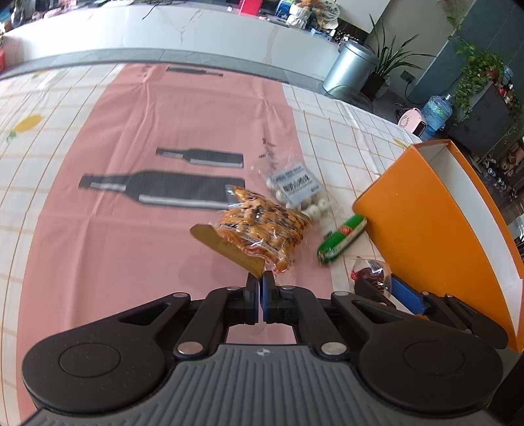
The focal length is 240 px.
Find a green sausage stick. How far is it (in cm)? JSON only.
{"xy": [342, 238], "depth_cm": 23.0}
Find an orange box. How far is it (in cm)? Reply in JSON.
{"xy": [426, 229], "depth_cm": 20.9}
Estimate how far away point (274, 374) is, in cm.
5.0
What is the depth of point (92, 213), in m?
0.18
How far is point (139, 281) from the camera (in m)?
0.17
